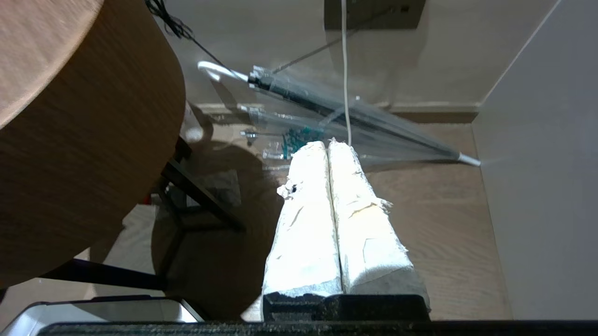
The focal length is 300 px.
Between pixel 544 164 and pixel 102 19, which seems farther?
pixel 544 164

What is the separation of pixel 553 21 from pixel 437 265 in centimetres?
53.1

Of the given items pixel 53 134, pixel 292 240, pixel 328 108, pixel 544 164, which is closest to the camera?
pixel 292 240

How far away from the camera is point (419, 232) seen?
73.2 centimetres

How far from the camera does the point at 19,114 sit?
193mm

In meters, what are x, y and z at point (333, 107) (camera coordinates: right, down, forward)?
(0.081, -0.150, 0.707)

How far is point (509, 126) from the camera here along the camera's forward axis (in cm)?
64.3

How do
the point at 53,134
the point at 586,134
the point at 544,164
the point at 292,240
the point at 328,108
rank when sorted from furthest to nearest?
the point at 328,108 → the point at 544,164 → the point at 586,134 → the point at 53,134 → the point at 292,240

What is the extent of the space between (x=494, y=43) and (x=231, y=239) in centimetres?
72.6

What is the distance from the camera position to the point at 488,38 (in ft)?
1.895

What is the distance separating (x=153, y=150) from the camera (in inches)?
12.64

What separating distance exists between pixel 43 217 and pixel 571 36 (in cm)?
73.3

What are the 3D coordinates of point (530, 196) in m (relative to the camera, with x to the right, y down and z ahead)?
(0.451, 0.048, 0.575)

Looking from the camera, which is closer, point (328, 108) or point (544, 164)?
point (544, 164)

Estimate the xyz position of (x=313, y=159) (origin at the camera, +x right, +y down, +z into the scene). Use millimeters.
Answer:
(5, -4, 104)

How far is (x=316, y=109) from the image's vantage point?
710 millimetres

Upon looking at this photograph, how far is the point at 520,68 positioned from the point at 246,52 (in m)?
0.571

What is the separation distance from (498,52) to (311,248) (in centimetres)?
72.2

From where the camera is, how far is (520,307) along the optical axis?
0.620 m

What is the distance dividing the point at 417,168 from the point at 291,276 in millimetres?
786

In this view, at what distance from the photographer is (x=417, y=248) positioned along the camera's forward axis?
2.356 feet

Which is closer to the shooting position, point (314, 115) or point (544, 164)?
point (544, 164)

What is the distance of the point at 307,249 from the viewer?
74mm
